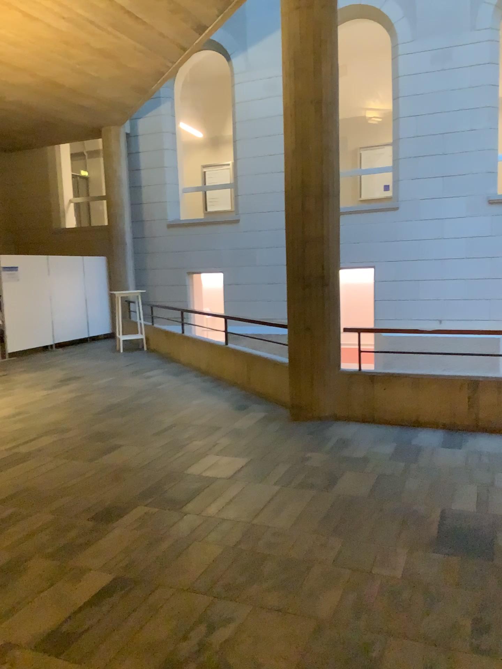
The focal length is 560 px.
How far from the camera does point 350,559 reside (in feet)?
9.57

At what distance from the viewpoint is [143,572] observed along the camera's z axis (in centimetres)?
285

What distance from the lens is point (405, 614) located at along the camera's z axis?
2459mm

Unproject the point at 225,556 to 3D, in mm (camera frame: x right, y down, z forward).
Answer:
(-134, 1228, 2979)

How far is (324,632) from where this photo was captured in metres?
2.36

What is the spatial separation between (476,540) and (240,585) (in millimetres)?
1339

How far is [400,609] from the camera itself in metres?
2.49

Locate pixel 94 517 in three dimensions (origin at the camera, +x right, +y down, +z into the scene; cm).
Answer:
(-98, 120, 351)

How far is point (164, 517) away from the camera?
137 inches

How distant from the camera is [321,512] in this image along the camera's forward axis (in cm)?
348

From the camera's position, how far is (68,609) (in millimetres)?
2568

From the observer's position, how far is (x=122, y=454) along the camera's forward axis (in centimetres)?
467

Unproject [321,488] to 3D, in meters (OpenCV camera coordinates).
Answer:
(0.50, 1.12, 3.85)

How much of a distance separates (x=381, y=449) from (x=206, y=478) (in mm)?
1519
